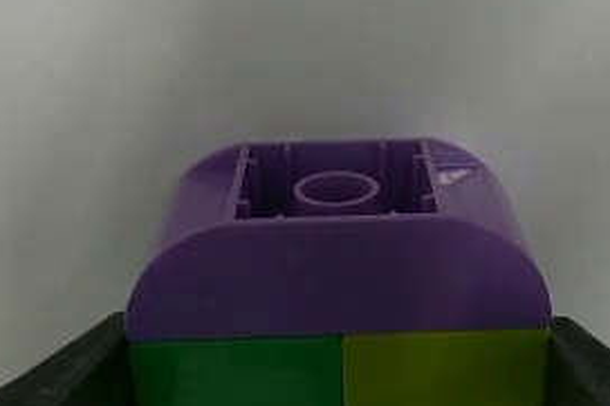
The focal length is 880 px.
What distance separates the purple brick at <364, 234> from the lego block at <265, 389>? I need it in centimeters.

3.0 cm

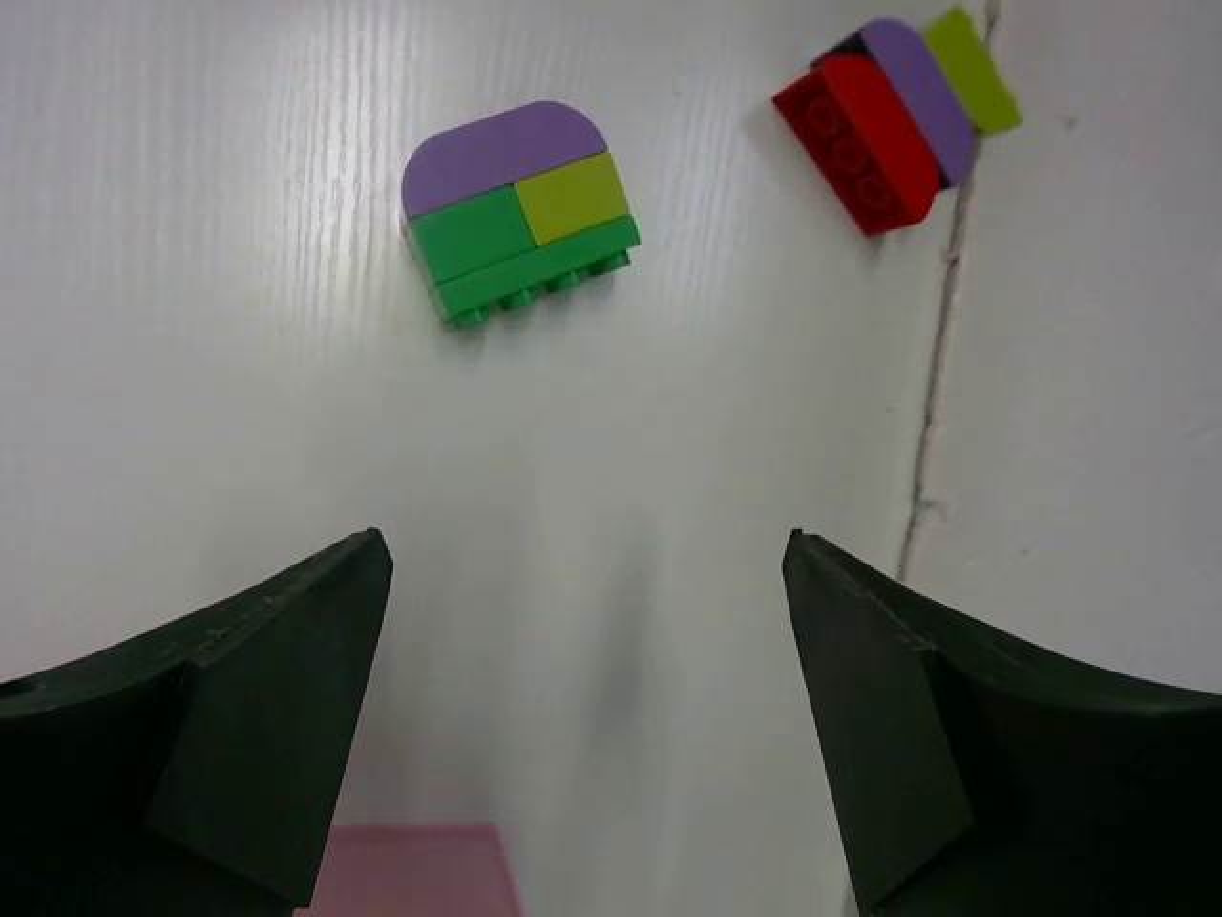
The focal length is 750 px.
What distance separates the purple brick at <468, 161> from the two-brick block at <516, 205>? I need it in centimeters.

1.8 cm

